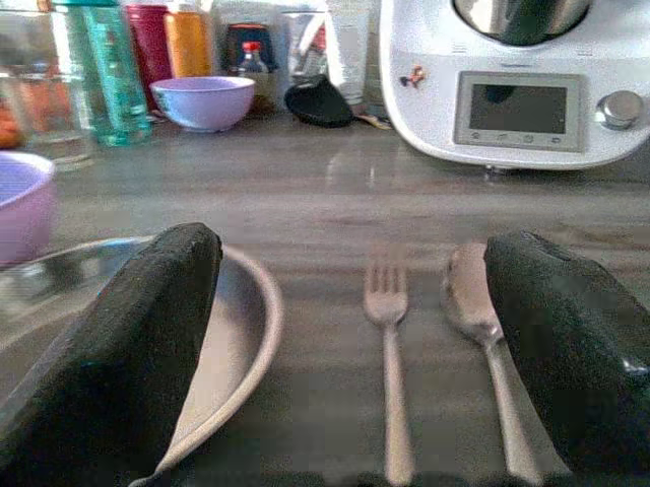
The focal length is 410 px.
1. depth from camera for the dish at (235, 334)
Around 19.3 cm.
2. Need to know how much deeper the surface at (71, 99) is than the surface at (24, 326).
The surface at (71, 99) is farther by 22.1 cm.
3. Find the distance between the fork at (388, 334) and the camera.
21.2 cm or so.
4. Depth of the surface at (180, 109) from the viewer?
Roughly 54.8 cm.
5. Distance of the surface at (574, 367) from camera < 10 cm? Answer yes or no.
yes
